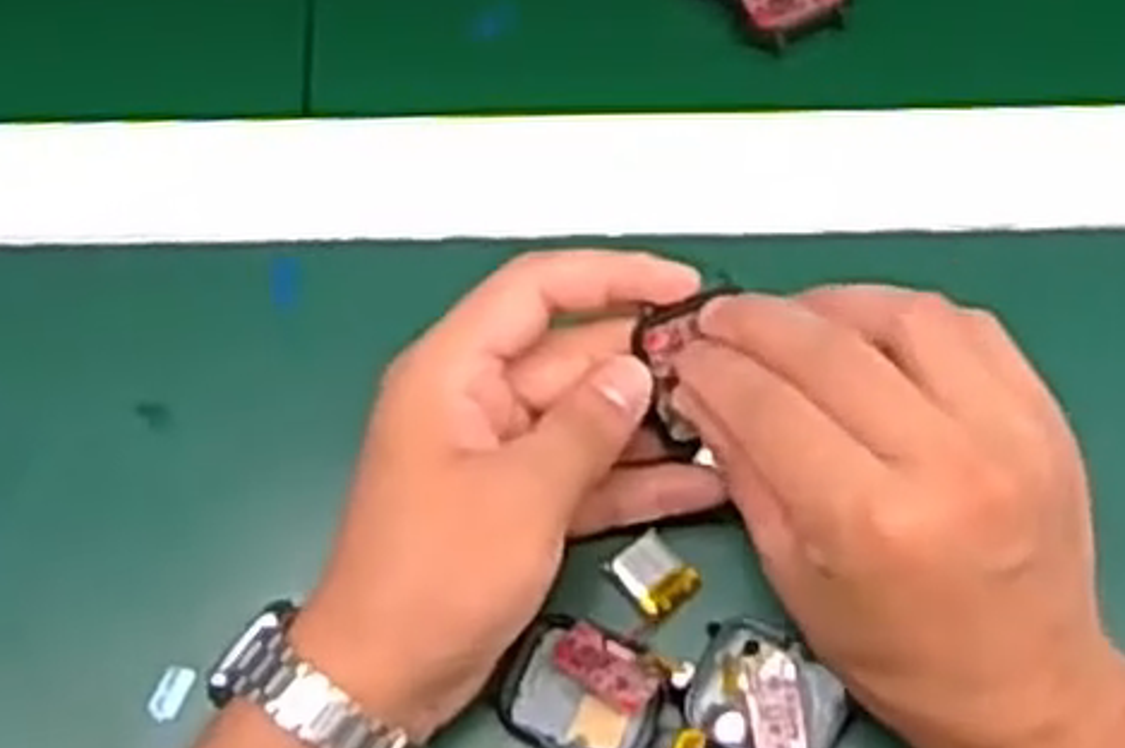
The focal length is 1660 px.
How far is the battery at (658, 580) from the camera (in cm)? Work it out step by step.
Edges: (626, 546), (679, 607)
Physical size ≈ 2.3 cm
Apparent size = √((679 - 626)² + (607 - 546)²) = 81 px
Depth = focal length · physical size / apparent size = 1660 · 2.3 / 81 = 47.1 cm
